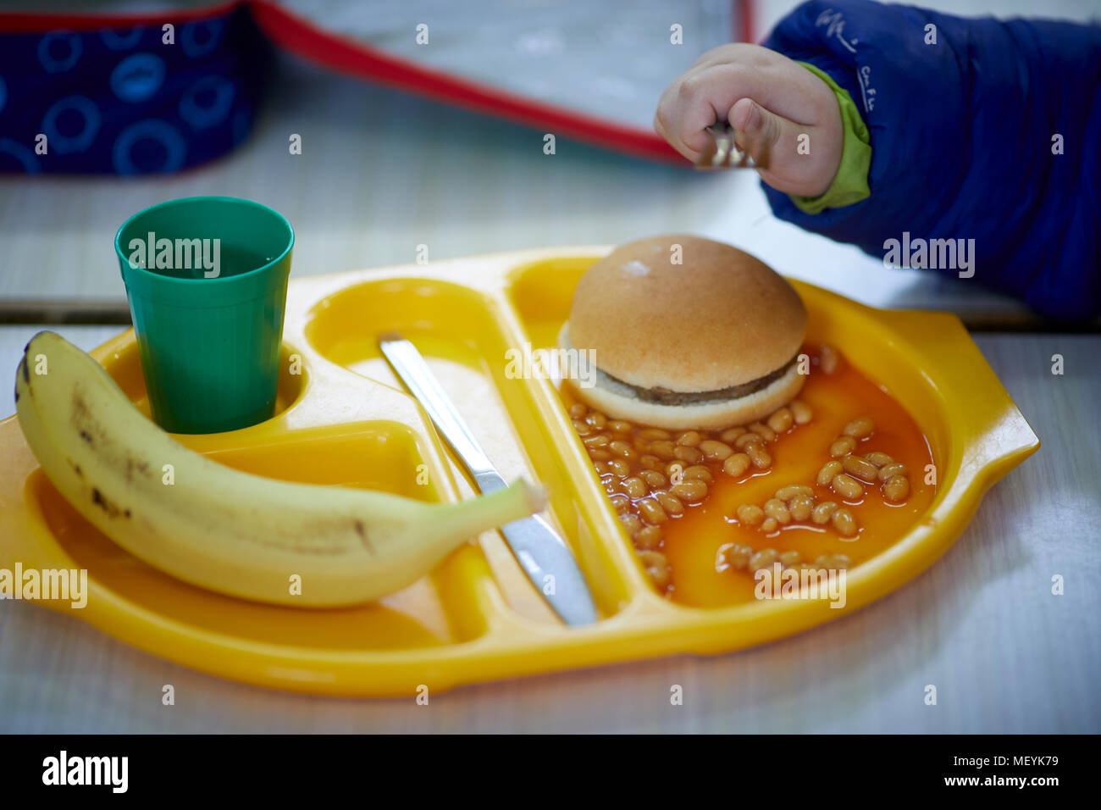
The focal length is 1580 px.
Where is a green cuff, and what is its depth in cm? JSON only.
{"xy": [850, 157], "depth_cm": 65.1}
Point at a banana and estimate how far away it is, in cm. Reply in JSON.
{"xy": [227, 499], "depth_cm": 53.0}
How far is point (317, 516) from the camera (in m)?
0.53
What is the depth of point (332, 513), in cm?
52.8
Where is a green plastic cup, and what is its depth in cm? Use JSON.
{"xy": [207, 307], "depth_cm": 57.5}
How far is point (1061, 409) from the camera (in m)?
0.67
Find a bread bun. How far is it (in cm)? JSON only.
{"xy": [687, 333], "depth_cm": 63.5}
